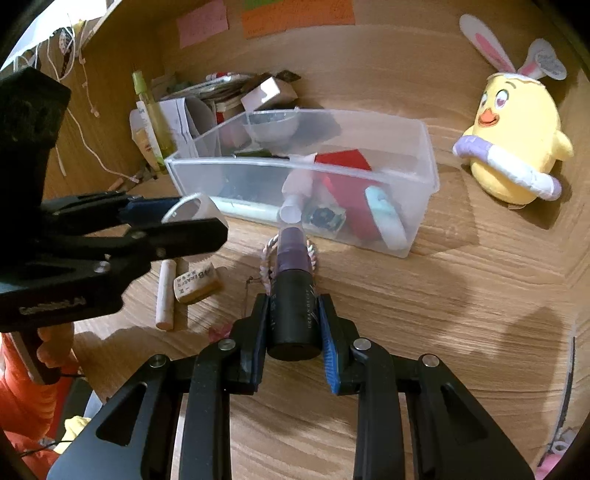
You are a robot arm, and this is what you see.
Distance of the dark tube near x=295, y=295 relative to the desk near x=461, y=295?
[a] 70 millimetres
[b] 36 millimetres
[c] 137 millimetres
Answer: c
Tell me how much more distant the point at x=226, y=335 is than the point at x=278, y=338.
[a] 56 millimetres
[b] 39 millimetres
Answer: a
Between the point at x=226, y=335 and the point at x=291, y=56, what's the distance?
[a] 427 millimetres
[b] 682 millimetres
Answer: a
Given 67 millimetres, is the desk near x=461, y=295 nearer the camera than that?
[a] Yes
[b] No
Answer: b
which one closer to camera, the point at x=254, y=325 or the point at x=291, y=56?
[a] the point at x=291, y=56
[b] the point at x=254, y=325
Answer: b
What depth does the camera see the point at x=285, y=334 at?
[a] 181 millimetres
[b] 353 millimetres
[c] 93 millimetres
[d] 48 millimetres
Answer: c
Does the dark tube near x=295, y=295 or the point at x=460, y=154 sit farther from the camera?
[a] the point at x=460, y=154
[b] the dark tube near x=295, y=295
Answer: a
